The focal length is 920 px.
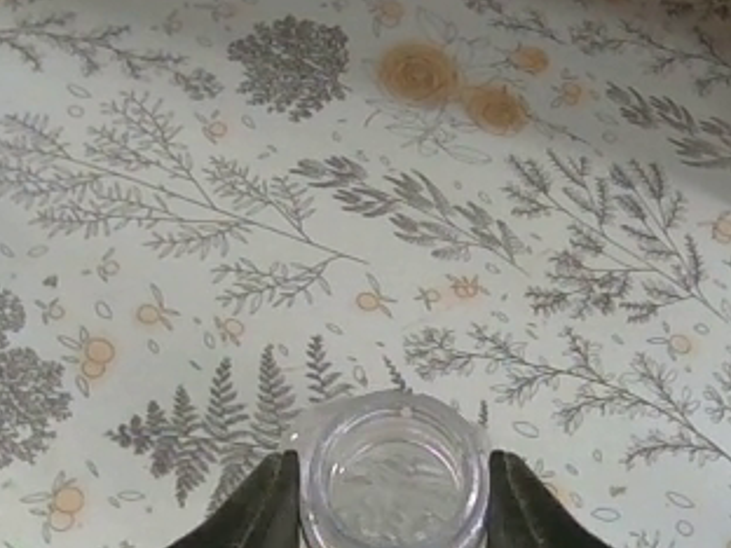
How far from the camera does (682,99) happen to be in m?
0.461

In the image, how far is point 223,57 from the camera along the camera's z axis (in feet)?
1.453

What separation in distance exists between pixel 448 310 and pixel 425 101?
112mm

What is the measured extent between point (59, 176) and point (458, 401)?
0.633 ft

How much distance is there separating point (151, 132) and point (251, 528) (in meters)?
0.333

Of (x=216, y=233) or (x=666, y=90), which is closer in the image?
(x=216, y=233)

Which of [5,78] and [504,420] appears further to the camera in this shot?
[5,78]

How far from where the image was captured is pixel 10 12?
44.3 centimetres

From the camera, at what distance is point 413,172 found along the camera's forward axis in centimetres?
42.0

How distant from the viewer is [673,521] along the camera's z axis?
34.7 cm

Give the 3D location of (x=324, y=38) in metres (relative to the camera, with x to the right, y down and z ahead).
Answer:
(-0.019, -0.112, 0.455)

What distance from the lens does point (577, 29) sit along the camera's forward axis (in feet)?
1.567

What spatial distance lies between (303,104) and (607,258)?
0.510ft

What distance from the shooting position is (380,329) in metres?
0.378

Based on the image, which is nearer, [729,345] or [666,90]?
[729,345]

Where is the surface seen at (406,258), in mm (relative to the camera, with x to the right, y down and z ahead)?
(18, -6, 396)

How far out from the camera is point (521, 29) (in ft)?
1.553
